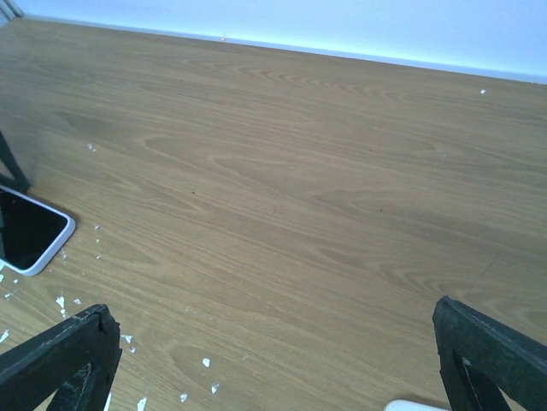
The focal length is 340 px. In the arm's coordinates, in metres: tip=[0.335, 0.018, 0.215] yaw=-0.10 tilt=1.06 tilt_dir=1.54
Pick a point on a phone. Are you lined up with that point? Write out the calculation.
Phone: at (35, 230)
Going straight down, the gripper lands at: (311, 391)
Error right in the image ≈ -0.302 m
Error up in the image ≈ 0.164 m
Image right, in the arm's axes = (cos(yaw), sin(yaw)) = (cos(-0.10), sin(-0.10)) = (0.995, -0.100)
Image up, in the arm's axes = (-sin(yaw), cos(yaw)) = (0.100, 0.995)
Move = error right · image right + error up · image up = -0.302 · (0.995, -0.100) + 0.164 · (0.100, 0.995) = (-0.284, 0.193) m
New position = tip + move = (0.335, 0.018) + (-0.284, 0.193) = (0.051, 0.211) m
Length of the move = √((-0.284)² + 0.193²) = 0.343 m
Lined up (within 0.02 m)? 0.343 ≥ 0.02, so no
